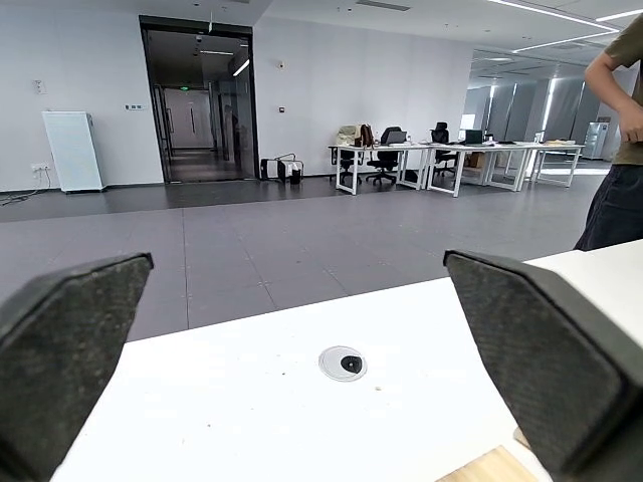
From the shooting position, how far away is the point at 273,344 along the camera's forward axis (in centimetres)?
42.8

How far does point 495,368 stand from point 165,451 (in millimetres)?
315

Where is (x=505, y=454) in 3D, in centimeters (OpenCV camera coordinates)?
(16.5, 17.7, 26.9)

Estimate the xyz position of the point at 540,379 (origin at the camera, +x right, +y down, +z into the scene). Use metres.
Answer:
(0.044, 0.025, 0.060)

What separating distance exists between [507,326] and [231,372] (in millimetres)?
369

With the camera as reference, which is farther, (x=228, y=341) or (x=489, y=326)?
(x=228, y=341)

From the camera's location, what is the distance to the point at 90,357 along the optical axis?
0.069 m

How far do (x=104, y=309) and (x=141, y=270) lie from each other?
1.7 cm

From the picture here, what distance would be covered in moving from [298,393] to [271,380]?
3.9cm

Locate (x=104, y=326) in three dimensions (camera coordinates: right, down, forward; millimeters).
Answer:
(-52, 18, 74)

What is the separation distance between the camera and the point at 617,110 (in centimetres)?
102.2

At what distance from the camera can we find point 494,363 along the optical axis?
0.074 metres

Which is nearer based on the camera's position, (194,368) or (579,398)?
(579,398)

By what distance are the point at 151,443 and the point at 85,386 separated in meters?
0.285

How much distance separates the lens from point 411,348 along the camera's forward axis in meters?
0.429

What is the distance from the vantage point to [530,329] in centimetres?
6.2

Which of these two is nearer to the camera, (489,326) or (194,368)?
(489,326)

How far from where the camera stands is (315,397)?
34.3 cm

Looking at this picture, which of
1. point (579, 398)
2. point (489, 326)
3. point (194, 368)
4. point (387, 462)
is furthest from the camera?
point (194, 368)

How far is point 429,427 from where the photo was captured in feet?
1.020

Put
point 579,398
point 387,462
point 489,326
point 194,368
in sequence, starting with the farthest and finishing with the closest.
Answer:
point 194,368
point 387,462
point 489,326
point 579,398

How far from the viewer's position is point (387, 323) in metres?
0.484
